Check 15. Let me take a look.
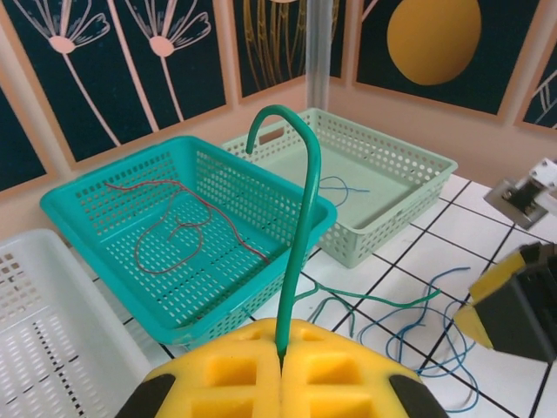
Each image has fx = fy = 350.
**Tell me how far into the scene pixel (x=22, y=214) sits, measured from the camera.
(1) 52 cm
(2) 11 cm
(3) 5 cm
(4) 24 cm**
(1) 52 cm

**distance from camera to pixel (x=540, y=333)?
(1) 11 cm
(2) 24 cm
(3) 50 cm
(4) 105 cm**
(2) 24 cm

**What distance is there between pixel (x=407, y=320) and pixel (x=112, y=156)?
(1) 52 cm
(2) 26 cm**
(1) 52 cm

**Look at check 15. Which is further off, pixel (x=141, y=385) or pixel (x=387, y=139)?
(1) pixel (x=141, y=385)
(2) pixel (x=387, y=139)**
(2) pixel (x=387, y=139)

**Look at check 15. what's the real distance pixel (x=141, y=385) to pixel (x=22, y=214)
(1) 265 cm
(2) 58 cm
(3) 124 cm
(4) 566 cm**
(2) 58 cm

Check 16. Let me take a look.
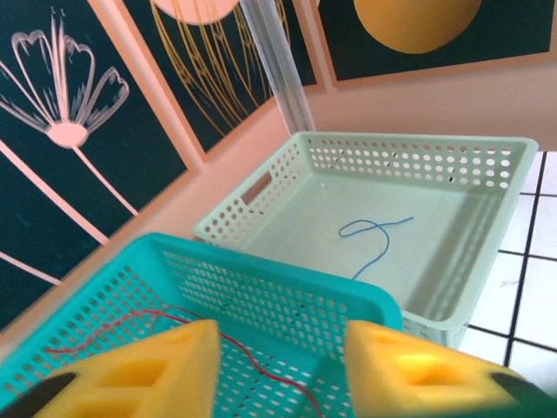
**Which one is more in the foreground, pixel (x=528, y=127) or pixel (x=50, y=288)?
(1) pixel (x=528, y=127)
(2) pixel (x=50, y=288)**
(2) pixel (x=50, y=288)

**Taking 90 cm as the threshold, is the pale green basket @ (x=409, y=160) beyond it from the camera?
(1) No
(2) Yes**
(1) No

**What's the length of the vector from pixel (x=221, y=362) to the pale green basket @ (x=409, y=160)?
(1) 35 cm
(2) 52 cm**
(1) 35 cm

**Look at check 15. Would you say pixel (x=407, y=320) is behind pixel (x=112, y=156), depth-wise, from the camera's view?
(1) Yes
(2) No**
(2) No

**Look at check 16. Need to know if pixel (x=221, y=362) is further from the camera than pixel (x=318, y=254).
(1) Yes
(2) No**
(2) No

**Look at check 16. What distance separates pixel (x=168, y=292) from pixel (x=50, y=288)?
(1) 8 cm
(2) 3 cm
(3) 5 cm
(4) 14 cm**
(4) 14 cm

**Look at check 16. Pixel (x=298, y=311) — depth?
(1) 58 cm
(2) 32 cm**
(2) 32 cm

